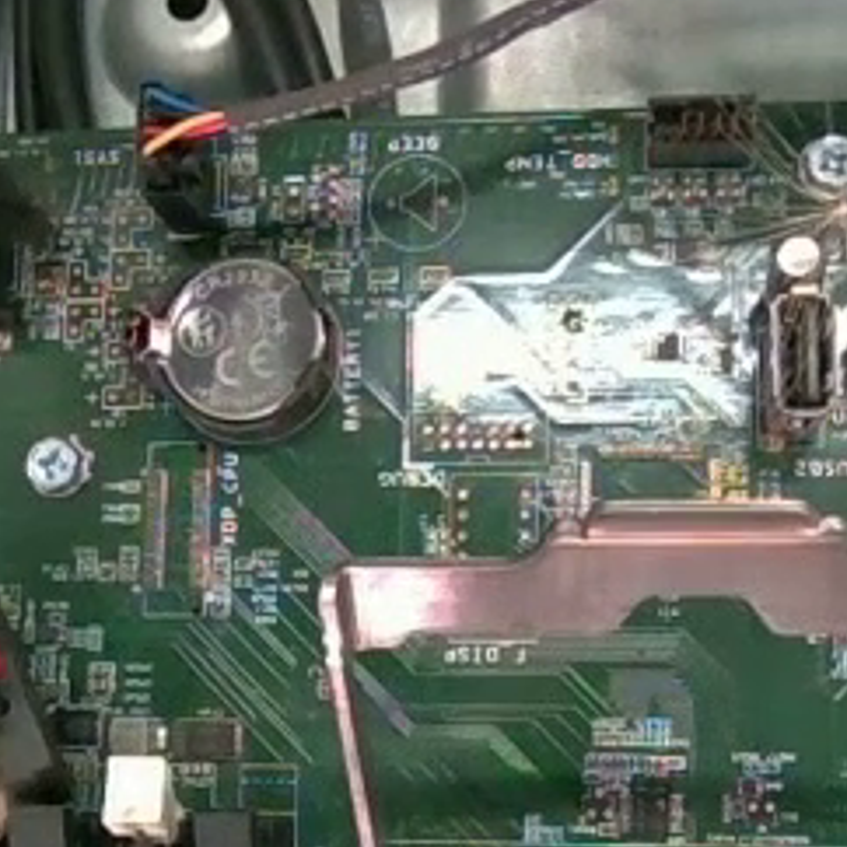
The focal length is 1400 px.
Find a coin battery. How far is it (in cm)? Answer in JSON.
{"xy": [246, 348], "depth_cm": 16.5}
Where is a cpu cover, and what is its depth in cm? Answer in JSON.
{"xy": [708, 575], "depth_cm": 11.3}
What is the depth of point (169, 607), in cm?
16.9
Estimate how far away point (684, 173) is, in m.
0.168
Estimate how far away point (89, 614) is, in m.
0.170
